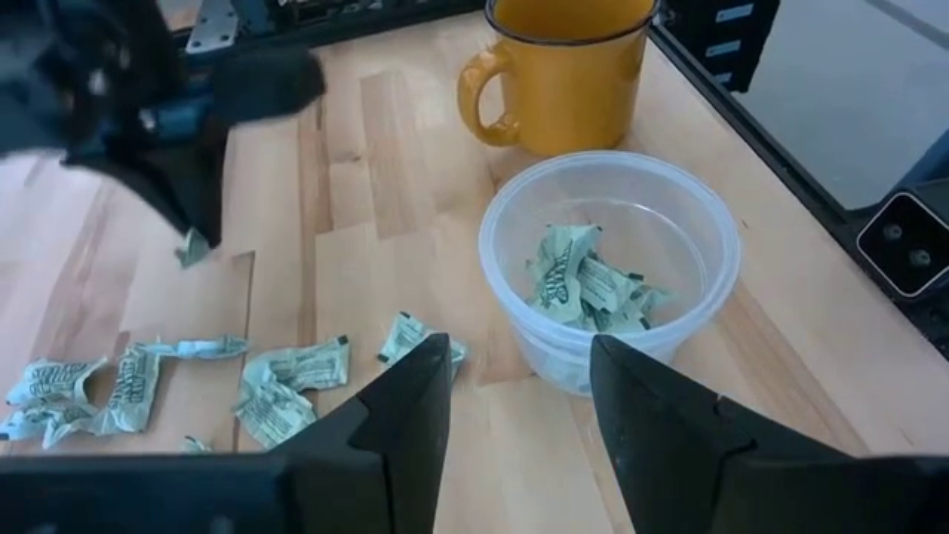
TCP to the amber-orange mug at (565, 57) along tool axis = 22.0 cm.
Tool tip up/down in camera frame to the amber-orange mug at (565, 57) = Up.
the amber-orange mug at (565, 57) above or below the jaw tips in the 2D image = Above.
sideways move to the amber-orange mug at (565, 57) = Right 4.2 cm.
